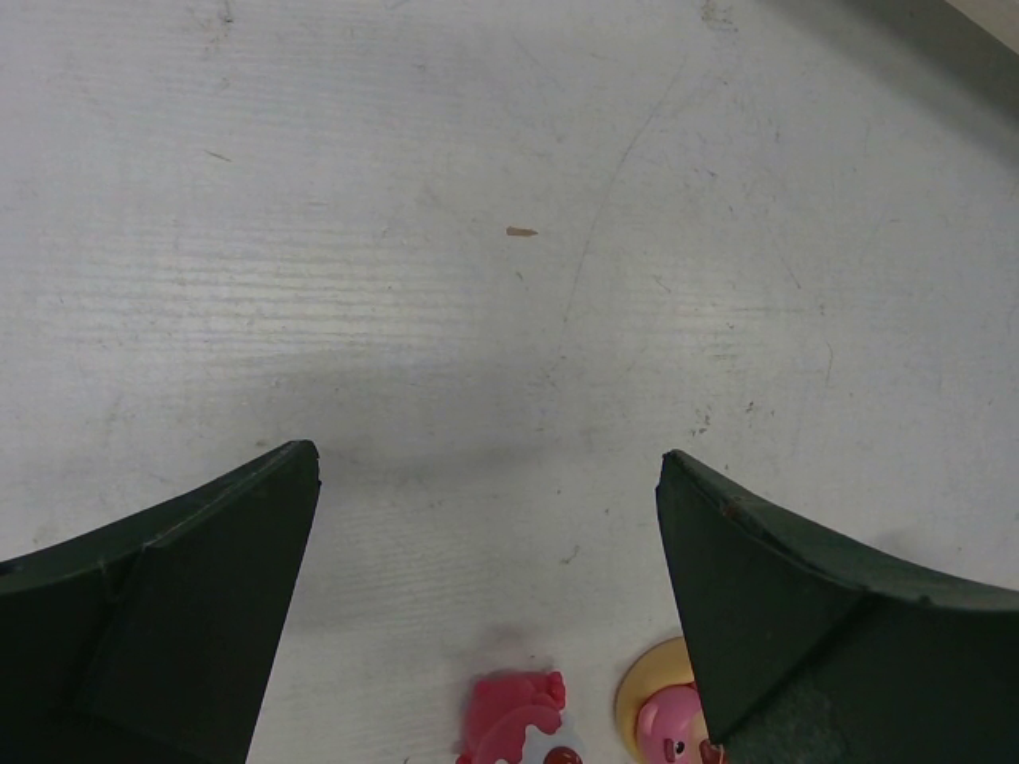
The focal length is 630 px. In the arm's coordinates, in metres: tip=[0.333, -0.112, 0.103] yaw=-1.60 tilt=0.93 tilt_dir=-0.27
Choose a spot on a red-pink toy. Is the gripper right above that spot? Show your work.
Red-pink toy: at (515, 725)
Going straight down, the gripper lands at: (425, 435)
Error right in the image ≈ 0.025 m
Error up in the image ≈ -0.094 m
Image right, in the arm's axes = (cos(yaw), sin(yaw)) = (cos(-1.60), sin(-1.60)) = (-0.029, -1.000)
Image up, in the arm's axes = (-sin(yaw), cos(yaw)) = (1.000, -0.029)
Move = error right × image right + error up × image up = 0.025 × (-0.029, -1.000) + (-0.094) × (1.000, -0.029) = (-0.095, -0.022) m
New position = tip + move = (0.333, -0.112) + (-0.095, -0.022) = (0.238, -0.134) m
Distance to move = √((-0.095)² + (-0.022)²) = 0.098 m
Lined up (within 0.02 m)? 0.098 ≥ 0.02, so no
